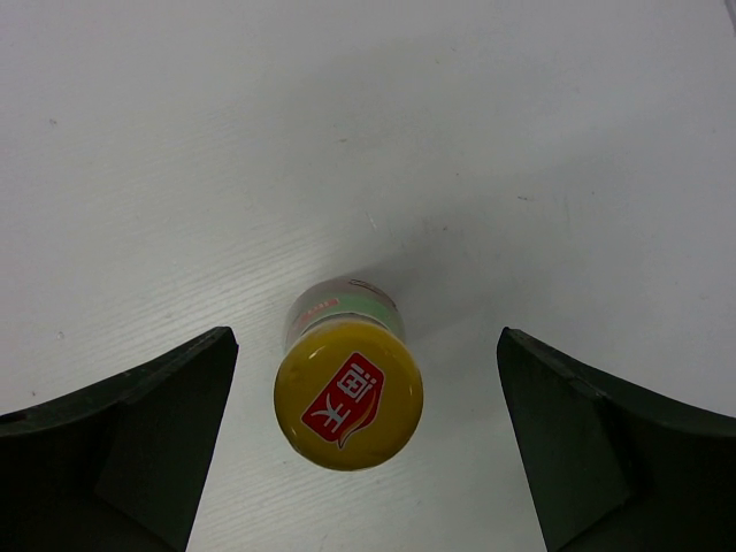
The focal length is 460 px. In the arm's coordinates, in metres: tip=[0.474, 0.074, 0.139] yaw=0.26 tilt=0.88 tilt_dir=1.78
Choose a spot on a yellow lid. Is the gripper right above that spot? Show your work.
Yellow lid: at (349, 397)
Spot straight below the gripper: (364, 337)
Offset right in the picture ≈ -0.006 m
Offset up in the picture ≈ -0.007 m
Picture right, in the arm's axes = (cos(yaw), sin(yaw)) = (cos(0.26), sin(0.26)) = (0.966, 0.257)
Picture up, in the arm's axes = (-sin(yaw), cos(yaw)) = (-0.257, 0.966)
Move = offset right × picture right + offset up × picture up = -0.006 × (0.966, 0.257) + (-0.007) × (-0.257, 0.966) = (-0.004, -0.008) m
Goal = tip + move = (0.474, 0.074) + (-0.004, -0.008) = (0.470, 0.066) m
Length of the move = √((-0.004)² + (-0.008)²) = 0.009 m
Lined up (within 0.02 m)? 0.009 < 0.02, so yes
